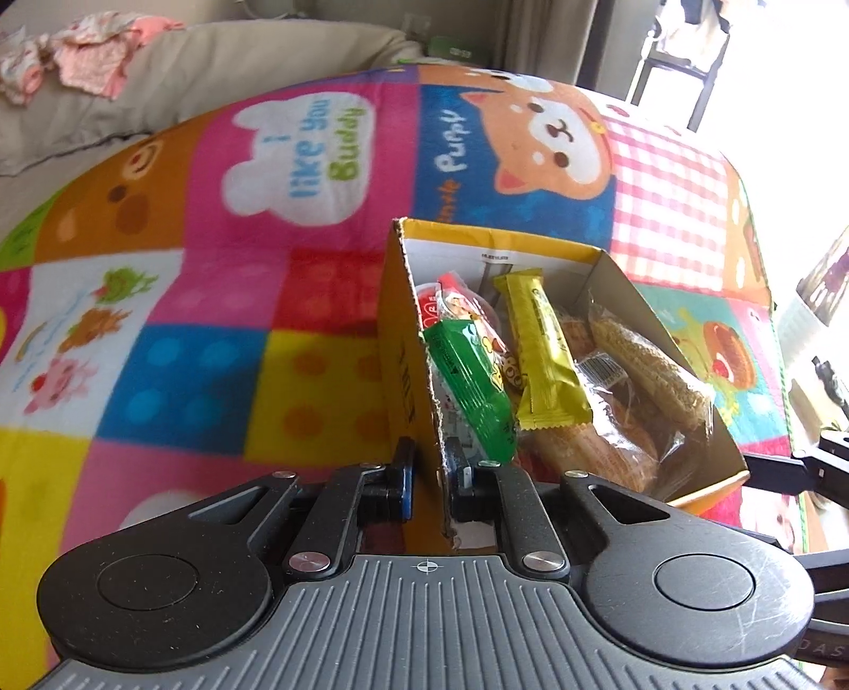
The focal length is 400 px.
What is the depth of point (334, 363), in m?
0.243
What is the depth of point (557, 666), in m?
0.036
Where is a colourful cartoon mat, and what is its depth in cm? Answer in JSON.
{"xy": [297, 158], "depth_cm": 29.5}
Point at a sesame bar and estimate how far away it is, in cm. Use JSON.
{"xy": [647, 367], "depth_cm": 19.6}
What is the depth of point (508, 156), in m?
0.326
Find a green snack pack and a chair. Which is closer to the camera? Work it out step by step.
Green snack pack: pixel (467, 377), depth ≈ 15.8 cm
Chair: pixel (672, 62), depth ≈ 182.2 cm
Compare the depths: 15.8 < 182.2
Closer to the camera: green snack pack
